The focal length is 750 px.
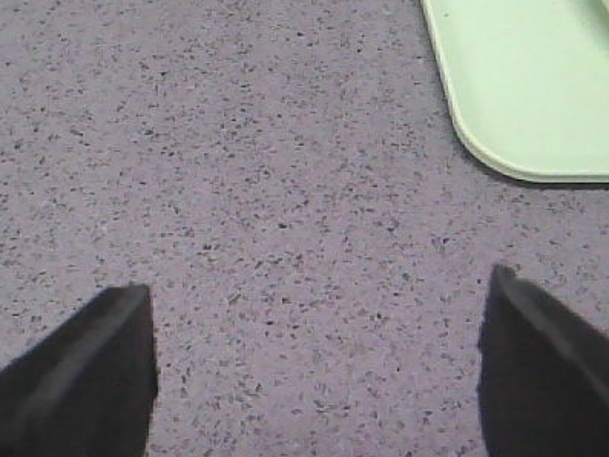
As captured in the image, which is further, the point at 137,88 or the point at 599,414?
the point at 137,88

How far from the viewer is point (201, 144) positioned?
0.326 m

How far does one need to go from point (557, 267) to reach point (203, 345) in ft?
0.477

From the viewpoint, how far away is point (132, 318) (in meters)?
0.107

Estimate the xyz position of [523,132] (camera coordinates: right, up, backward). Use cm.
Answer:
(10.2, 4.5, -34.7)

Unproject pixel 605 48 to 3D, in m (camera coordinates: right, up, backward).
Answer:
(0.158, 0.094, -0.386)

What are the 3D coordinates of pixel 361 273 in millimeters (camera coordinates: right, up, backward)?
(22, -18, -297)

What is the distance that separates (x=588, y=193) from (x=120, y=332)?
276 millimetres

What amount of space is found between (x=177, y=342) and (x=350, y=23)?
0.195 meters

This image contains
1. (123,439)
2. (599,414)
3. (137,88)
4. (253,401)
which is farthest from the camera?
(137,88)

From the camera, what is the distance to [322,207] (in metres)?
0.313

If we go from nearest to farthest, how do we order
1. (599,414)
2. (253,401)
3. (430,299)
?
(599,414)
(253,401)
(430,299)

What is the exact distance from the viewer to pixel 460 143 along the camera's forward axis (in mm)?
341

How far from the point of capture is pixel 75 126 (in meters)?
0.325

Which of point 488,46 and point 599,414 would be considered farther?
point 488,46

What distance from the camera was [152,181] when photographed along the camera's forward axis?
0.313 m

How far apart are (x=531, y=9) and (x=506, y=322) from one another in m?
0.335

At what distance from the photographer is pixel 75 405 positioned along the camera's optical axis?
89 mm

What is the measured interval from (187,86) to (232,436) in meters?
0.163

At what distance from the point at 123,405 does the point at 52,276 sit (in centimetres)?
19.3

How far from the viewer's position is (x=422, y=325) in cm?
28.7

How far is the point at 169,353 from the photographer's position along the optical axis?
27.0cm

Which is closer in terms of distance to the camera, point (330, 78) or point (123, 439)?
point (123, 439)
